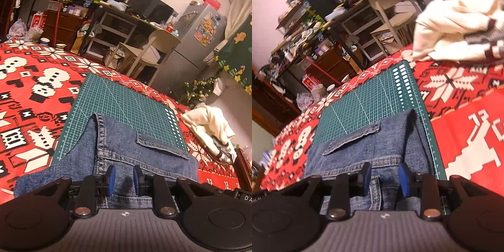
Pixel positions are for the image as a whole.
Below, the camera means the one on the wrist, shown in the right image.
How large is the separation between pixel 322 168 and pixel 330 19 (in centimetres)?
163.6

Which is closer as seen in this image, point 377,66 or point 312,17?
point 377,66

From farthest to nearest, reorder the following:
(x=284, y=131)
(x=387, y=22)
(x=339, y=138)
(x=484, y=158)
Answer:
(x=387, y=22), (x=284, y=131), (x=339, y=138), (x=484, y=158)

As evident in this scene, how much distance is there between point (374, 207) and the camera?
6.05 inches

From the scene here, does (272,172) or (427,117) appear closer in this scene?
(427,117)

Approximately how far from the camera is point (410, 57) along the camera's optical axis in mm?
387

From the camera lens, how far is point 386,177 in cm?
17.4

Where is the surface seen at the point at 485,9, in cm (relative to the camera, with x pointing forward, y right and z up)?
(19.6, 20.4, 22.7)

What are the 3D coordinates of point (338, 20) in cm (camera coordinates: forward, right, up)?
(136.5, -41.8, 107.5)

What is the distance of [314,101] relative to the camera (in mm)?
2190

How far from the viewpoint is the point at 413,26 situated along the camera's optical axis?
1.444 metres

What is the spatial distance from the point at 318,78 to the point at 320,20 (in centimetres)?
77.7

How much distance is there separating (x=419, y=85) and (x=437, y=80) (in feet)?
0.127

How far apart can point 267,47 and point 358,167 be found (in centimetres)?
265.2

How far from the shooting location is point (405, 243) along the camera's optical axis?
4.0 centimetres

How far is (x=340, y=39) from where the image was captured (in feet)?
4.927

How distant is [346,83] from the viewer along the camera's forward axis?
1.728ft
